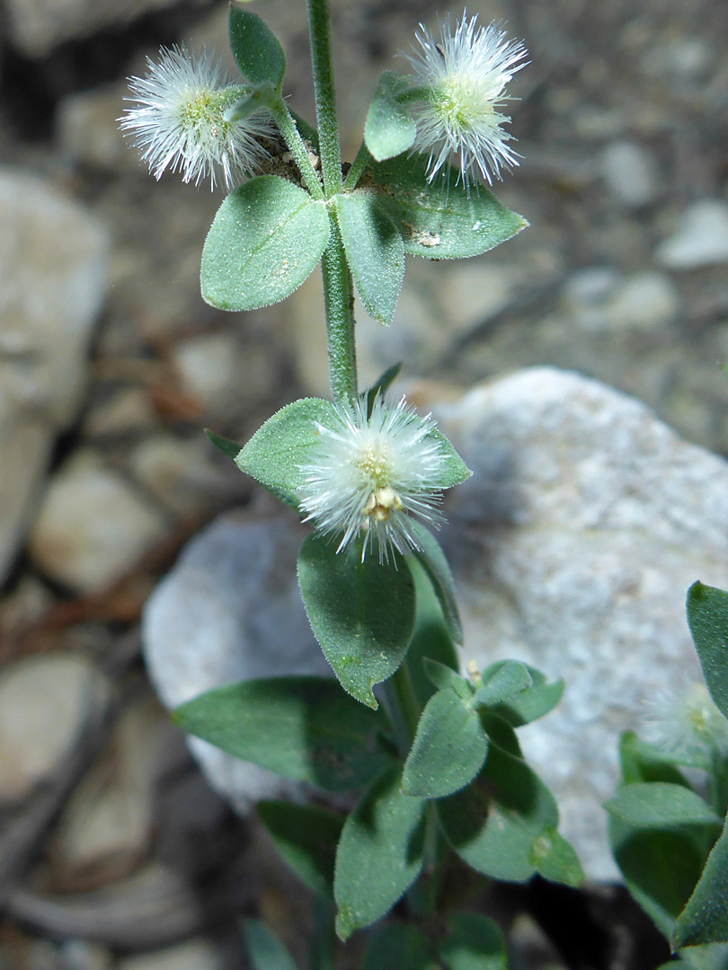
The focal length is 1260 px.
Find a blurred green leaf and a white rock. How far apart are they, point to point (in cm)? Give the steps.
Blurred green leaf: pixel (445, 748), depth ≈ 4.8 cm
White rock: pixel (230, 630), depth ≈ 7.8 cm
Difference across the image ≈ 1.1 cm
Depth difference = 7.8 - 4.8 = 3.0 cm
Distance = √(difference across the image² + depth difference²) = √(1.1² + 3.0²) = 3.2 cm
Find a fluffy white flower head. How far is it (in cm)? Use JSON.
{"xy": [465, 97], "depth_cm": 4.5}
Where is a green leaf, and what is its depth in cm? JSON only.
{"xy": [290, 729], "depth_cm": 5.8}
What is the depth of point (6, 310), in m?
0.11
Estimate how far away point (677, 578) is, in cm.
6.6
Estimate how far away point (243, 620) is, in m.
0.08
